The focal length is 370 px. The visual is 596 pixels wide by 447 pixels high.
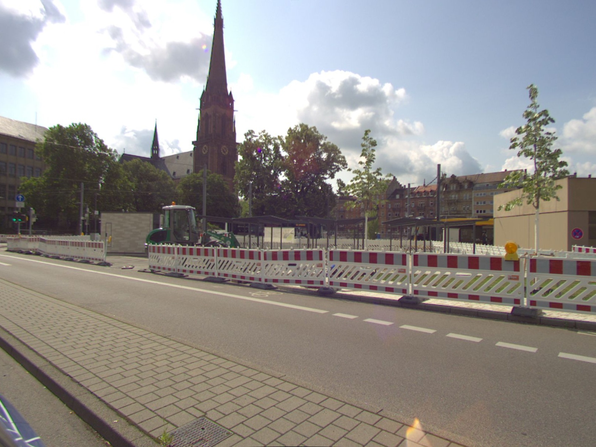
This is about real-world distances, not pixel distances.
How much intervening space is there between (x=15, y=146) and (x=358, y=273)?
288 ft

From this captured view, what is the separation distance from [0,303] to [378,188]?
12802 millimetres

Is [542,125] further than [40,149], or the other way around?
[40,149]

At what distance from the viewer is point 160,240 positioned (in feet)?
54.2

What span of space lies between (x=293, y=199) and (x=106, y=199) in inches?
1353

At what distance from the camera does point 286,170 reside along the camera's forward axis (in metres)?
63.5

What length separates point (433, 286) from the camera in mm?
12254

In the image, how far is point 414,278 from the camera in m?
16.0

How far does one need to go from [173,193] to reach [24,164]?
1197 inches

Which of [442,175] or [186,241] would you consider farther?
[442,175]

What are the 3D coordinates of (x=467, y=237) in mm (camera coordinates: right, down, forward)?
(15625, 1227, 34363)

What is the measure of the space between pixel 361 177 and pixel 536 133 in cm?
622

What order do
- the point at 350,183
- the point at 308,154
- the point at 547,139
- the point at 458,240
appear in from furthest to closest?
the point at 308,154, the point at 458,240, the point at 350,183, the point at 547,139

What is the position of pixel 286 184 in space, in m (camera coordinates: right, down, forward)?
(-1.92, -6.29, 61.61)

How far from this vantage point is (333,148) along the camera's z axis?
62969 mm

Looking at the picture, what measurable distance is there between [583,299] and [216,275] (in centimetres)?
1022

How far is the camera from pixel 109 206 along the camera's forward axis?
6680 cm

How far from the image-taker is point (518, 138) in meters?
10.9

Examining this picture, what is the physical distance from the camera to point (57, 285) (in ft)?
34.1

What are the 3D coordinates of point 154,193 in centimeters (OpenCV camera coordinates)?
(-2894, -581, 7489)

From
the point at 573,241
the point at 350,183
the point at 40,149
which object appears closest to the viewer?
the point at 350,183

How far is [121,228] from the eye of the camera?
1036 inches

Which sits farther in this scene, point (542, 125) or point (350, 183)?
point (350, 183)
